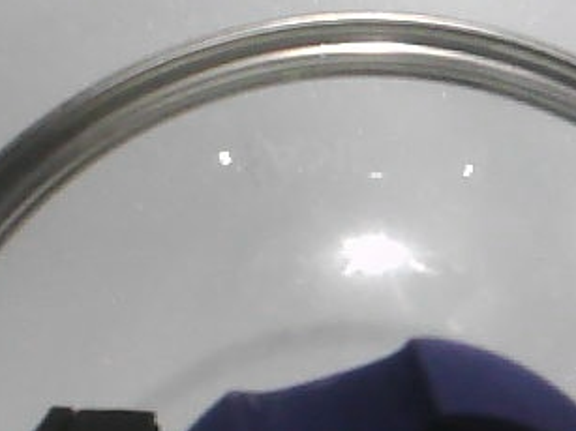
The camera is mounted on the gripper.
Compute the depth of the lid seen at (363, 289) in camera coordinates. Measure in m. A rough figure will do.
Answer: 0.24
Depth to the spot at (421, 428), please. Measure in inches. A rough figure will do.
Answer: 3
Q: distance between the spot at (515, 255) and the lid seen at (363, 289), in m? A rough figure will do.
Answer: 0.04
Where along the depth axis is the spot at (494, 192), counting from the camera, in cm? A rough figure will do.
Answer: 24
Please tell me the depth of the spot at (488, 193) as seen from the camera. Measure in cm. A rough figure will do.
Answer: 24
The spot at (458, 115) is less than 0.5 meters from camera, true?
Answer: Yep
